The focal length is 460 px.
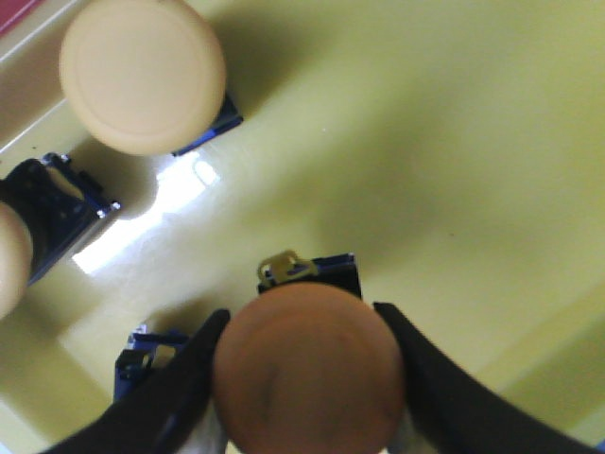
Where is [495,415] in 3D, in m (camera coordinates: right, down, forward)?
(0.029, 0.029, 0.068)

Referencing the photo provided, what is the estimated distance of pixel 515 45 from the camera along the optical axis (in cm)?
19.3

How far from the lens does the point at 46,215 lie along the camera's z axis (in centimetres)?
15.2

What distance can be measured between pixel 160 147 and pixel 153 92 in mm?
14

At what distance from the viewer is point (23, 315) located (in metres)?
0.197

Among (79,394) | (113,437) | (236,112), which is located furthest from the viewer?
(79,394)

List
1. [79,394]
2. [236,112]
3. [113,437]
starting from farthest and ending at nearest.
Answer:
1. [79,394]
2. [236,112]
3. [113,437]

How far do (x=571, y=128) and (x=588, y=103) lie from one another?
0.48 inches

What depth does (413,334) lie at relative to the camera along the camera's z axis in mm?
96

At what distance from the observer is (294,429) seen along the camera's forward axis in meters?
0.082

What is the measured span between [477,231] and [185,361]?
0.510 ft

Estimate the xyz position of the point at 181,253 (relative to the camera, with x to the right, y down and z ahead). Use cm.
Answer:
(-5.0, 1.6, 20.0)

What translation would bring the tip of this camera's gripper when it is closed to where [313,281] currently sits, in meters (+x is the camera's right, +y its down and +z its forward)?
(0.001, -0.015, 0.003)

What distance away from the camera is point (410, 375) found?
0.084 m

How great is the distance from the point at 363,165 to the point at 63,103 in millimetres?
123

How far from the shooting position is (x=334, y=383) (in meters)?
0.084

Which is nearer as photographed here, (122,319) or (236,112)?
(236,112)

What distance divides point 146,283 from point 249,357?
0.129 metres

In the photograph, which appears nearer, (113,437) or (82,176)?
(113,437)

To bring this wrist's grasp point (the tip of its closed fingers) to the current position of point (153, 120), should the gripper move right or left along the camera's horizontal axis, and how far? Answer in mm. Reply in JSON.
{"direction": "left", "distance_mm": 40}

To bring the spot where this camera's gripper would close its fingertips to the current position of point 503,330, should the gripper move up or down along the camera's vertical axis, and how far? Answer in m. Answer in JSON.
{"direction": "down", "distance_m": 0.020}

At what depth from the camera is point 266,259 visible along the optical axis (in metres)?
0.198

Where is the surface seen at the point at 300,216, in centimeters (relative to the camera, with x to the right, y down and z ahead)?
(0.0, 0.0, 20.0)

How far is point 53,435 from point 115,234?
81 millimetres

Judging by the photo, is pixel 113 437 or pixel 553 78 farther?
pixel 553 78

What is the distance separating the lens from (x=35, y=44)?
159 millimetres

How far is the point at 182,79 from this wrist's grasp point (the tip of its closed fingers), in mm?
73
